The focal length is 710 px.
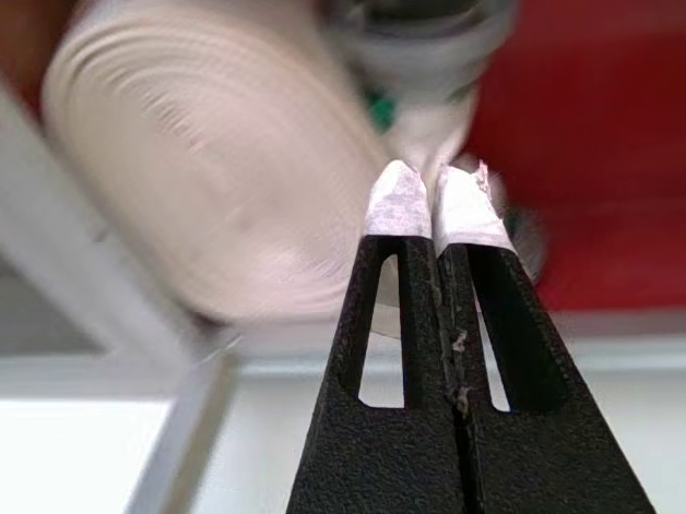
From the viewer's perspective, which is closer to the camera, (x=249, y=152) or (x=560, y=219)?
(x=249, y=152)

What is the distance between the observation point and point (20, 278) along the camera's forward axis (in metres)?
0.46

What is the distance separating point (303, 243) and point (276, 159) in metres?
0.08

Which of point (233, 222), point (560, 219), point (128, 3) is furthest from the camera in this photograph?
point (560, 219)

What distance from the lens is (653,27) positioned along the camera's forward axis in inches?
16.96

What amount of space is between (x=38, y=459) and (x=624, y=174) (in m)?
0.55

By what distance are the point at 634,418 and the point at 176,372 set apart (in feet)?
1.08

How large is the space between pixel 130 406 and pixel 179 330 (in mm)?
113

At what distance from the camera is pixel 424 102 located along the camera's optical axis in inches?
15.27

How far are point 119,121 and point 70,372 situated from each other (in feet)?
0.87

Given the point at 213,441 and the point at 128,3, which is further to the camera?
the point at 213,441

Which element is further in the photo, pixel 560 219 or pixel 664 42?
pixel 560 219

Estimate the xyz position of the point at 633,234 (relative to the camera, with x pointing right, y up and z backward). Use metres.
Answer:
(0.230, 0.018, -0.555)

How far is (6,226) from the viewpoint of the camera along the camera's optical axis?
0.41 metres

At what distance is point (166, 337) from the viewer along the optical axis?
526 mm

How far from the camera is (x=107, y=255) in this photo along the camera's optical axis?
454mm

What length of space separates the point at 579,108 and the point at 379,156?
17.7 cm

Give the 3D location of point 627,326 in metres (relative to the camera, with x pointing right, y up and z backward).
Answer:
(0.194, -0.047, -0.478)

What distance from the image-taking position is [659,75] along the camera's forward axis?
45.9 cm

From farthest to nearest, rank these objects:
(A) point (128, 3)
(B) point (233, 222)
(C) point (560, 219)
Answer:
1. (C) point (560, 219)
2. (B) point (233, 222)
3. (A) point (128, 3)

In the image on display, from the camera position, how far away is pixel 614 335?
47.6cm

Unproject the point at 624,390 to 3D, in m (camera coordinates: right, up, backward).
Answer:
(0.181, -0.086, -0.455)

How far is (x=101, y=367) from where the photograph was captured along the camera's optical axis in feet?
1.81
